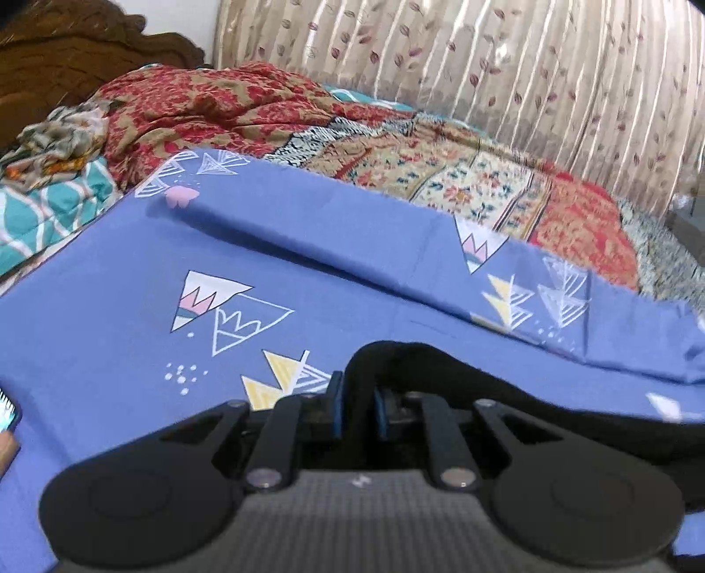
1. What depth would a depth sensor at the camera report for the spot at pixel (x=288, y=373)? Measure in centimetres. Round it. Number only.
26
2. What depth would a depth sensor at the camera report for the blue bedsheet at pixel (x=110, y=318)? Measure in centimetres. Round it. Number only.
26
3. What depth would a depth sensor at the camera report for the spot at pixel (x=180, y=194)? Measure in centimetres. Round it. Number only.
43
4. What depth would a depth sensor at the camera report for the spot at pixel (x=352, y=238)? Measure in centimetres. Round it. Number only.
40
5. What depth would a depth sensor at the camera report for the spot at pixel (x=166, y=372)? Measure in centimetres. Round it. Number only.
23
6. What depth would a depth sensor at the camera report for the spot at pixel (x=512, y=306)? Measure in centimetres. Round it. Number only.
38
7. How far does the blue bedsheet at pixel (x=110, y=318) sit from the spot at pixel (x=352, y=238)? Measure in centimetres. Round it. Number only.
30
